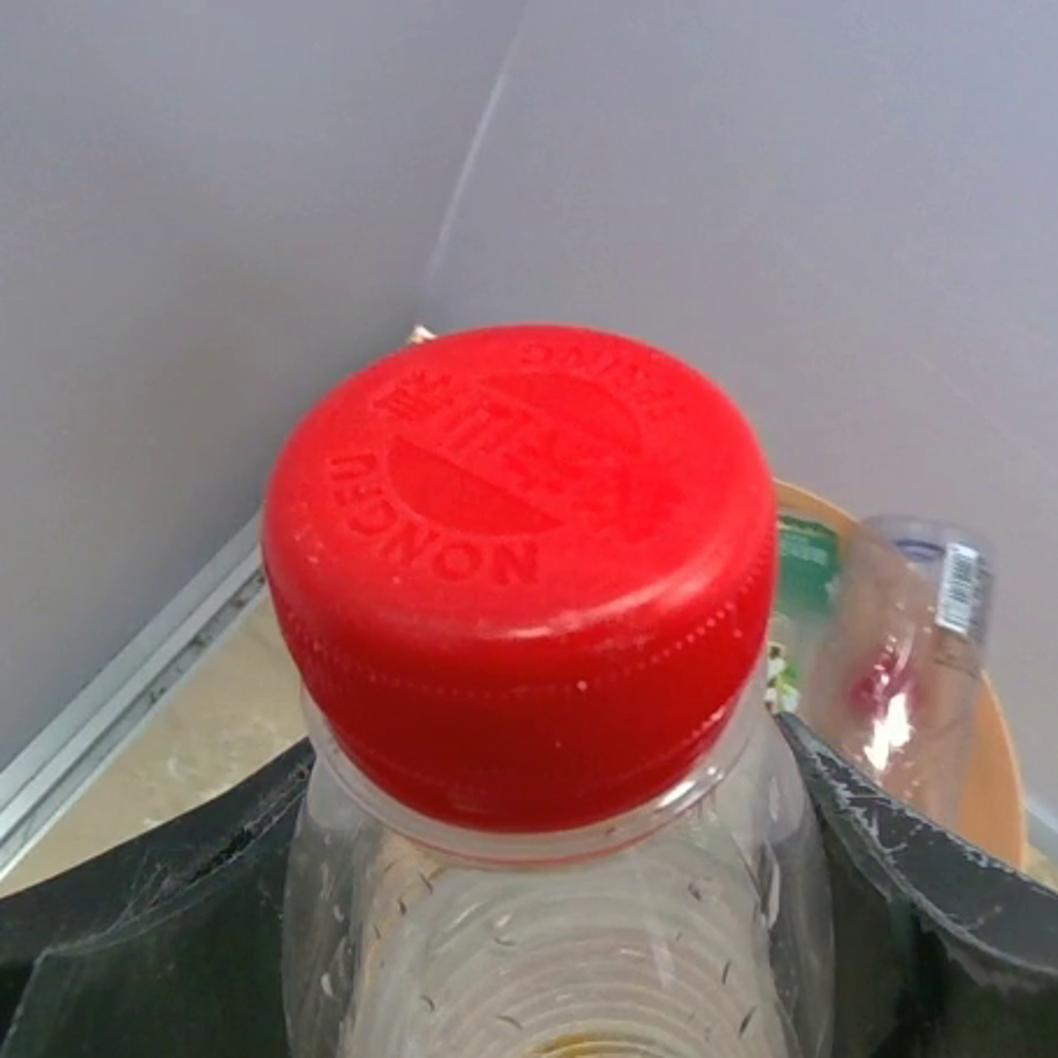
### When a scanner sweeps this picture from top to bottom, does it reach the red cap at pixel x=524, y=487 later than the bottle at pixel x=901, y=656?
no

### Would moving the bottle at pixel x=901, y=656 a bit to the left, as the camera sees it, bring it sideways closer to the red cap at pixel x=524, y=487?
yes

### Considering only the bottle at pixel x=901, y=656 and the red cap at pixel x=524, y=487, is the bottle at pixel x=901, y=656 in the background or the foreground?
the background

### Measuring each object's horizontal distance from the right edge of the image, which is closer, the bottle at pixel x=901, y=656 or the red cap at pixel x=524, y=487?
the bottle

